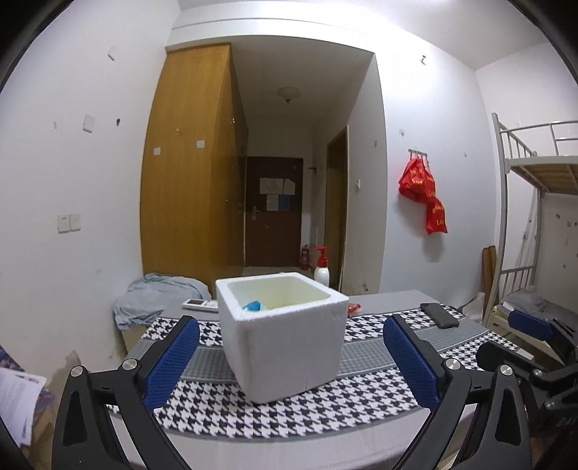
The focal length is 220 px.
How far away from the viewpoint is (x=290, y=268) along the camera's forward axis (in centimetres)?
407.2

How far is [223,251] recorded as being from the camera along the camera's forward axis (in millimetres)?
2120

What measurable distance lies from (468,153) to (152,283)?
3.03m

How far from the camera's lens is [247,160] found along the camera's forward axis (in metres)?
3.84

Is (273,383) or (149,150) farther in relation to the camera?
(149,150)

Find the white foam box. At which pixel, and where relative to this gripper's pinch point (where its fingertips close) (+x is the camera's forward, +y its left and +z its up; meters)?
[285,336], offset (0.153, 0.007, -0.078)

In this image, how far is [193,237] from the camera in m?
1.50

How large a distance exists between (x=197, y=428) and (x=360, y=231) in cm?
200.4

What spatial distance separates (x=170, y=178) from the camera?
1401 millimetres

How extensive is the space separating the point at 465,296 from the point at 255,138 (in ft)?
13.58

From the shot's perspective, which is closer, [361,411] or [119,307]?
[361,411]

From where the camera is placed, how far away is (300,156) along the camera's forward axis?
3928 mm

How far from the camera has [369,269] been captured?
71.53 inches

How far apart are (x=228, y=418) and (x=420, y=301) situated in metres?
0.73

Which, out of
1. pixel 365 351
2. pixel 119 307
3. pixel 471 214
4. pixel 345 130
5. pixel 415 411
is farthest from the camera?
pixel 345 130

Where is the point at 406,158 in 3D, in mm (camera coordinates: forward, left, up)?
(1466, -907, 731)

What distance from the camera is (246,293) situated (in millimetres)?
420

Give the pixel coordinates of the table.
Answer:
(202, 443)

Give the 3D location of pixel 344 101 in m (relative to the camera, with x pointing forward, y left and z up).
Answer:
(2.140, -0.638, 1.782)
